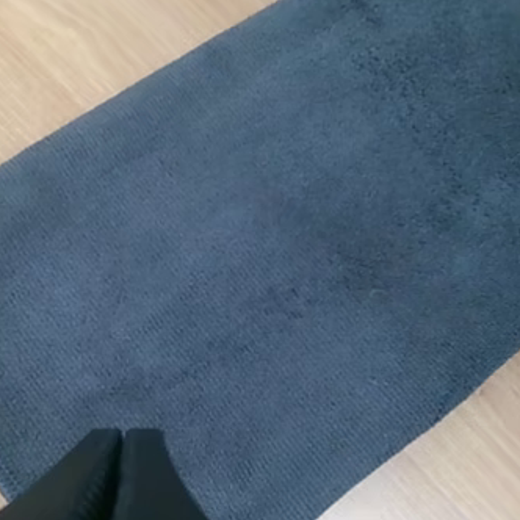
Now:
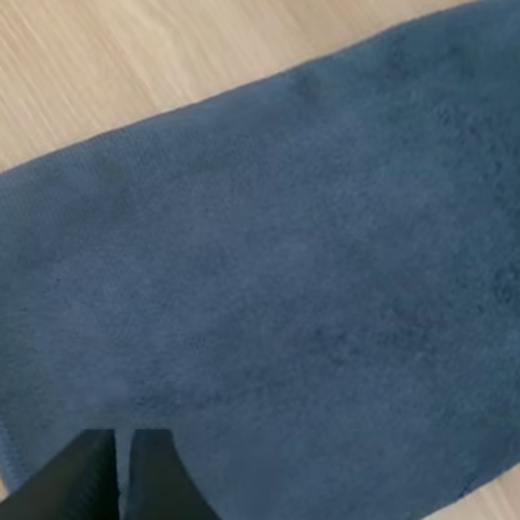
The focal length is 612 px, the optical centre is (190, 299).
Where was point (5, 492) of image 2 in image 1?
[3, 501]
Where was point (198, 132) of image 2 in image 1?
[121, 125]
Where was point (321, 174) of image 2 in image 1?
[248, 139]
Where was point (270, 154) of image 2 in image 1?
[194, 131]
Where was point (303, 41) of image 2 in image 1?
[209, 14]
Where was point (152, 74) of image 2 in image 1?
[69, 79]
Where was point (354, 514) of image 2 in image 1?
[335, 456]
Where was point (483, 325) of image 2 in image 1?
[432, 251]
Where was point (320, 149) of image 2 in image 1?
[243, 116]
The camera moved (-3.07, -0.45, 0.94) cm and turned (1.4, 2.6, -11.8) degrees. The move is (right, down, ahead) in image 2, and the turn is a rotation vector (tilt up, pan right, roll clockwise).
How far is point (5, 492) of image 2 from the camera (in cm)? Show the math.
Match in image 1: (3, 501)
Lens distortion: small
Without the rotation = (3, 501) rotated by (-1.4, -2.6, 11.8) degrees = (-69, 475)
Disparity in x = -69 - 5 = -74 px
Pixels from centre = -69 - 190 = -259 px
Depth = (focal length · move right - pixels from centre · move ahead) / disparity = (612 · (-3.07) - (-259) · 0.94) / (-74) = (-1878.84 - (-243.46)) / (-74) = -1635.38 / (-74) = 22.1 cm
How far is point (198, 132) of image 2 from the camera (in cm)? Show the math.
Match in image 1: (121, 125)
Lens distortion: small
Without the rotation = (121, 125) rotated by (-1.4, -2.6, 11.8) degrees = (129, 127)
Disparity in x = 129 - 198 = -69 px
Pixels from centre = 129 - 190 = -61 px
Depth = (focal length · move right - pixels from centre · move ahead) / disparity = (612 · (-3.07) - (-61) · 0.94) / (-69) = (-1878.84 - (-57.34)) / (-69) = -1821.5 / (-69) = 26.4 cm
